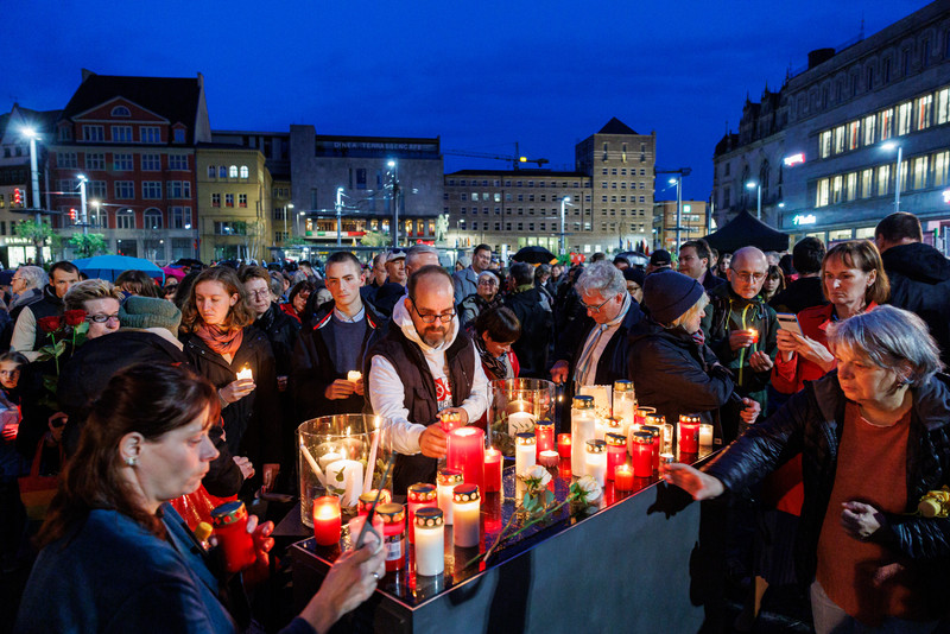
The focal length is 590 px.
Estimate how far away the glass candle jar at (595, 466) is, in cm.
274.6
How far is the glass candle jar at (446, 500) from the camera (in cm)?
221.9
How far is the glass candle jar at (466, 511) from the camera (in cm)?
211.1
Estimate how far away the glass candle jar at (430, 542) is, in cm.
192.9
